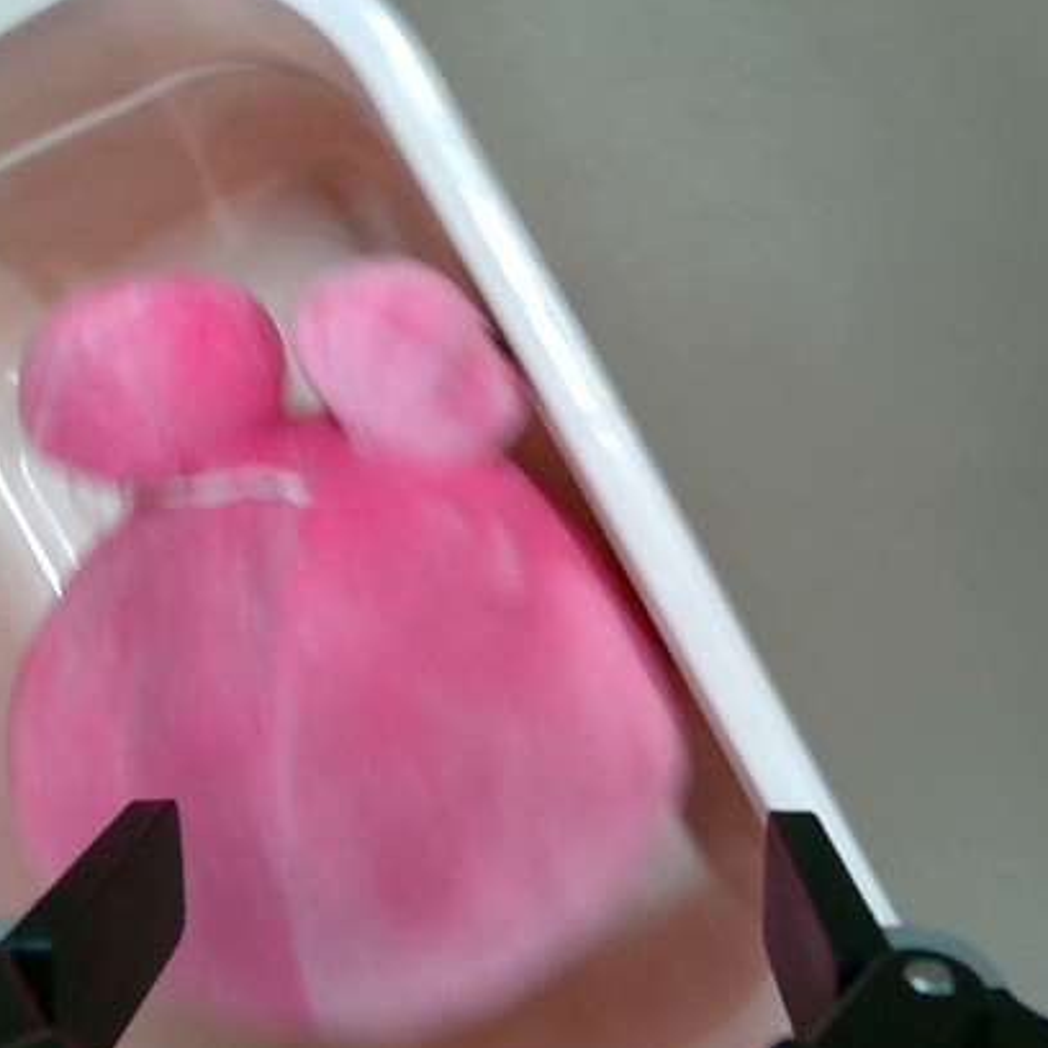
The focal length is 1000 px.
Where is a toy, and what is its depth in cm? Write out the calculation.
Pixel: (342, 635)
Opposite edges: (19, 676), (639, 629)
Size in pixels = sqrt((639 - 19)**2 + (676 - 629)**2) = 622 px
Actual size ~ 13.6 cm
Distance = focal length * actual size / size in pixels = 1000 * 13.6 / 622 = 21.9 cm
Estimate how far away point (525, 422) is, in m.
0.225
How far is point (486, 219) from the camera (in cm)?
18.8
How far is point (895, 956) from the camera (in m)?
0.108
